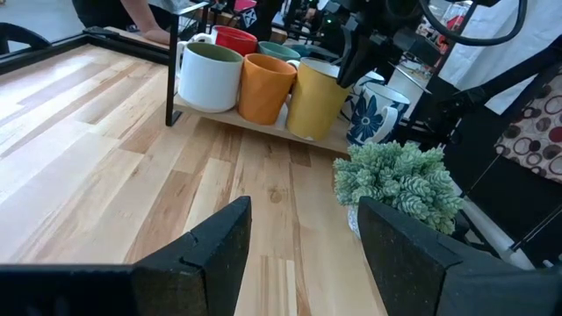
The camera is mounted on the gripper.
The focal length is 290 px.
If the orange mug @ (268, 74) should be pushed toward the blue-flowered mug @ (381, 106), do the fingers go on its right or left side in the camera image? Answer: left
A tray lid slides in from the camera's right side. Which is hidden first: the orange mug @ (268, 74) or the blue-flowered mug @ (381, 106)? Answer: the blue-flowered mug
